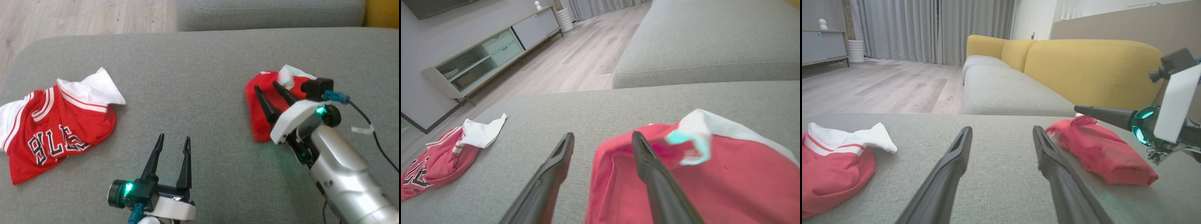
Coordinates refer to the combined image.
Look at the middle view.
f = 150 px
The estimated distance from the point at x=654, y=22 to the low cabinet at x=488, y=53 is 1.932m.
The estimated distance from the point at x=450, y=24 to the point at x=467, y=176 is 2.378m.
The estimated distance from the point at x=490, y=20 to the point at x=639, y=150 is 2.858m.
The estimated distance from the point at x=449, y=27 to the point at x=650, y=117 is 2.556m.
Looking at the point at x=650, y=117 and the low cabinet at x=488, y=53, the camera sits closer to the point at x=650, y=117.
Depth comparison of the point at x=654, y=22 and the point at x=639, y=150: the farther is the point at x=654, y=22.
